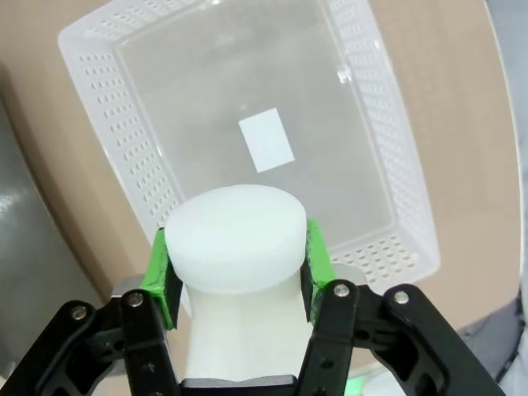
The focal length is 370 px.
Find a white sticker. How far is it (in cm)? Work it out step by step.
Pixel: (265, 140)
Opposite edges: (257, 114), (275, 166)
Apparent size = √((275 - 257)² + (166 - 114)²) = 55 px
True size ≈ 5.0 cm
Distance = focal length · true size / apparent size = 370 · 5.0 / 55 = 33.6 cm
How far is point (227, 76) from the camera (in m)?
0.31
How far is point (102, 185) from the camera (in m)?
0.34
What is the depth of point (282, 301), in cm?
12.5
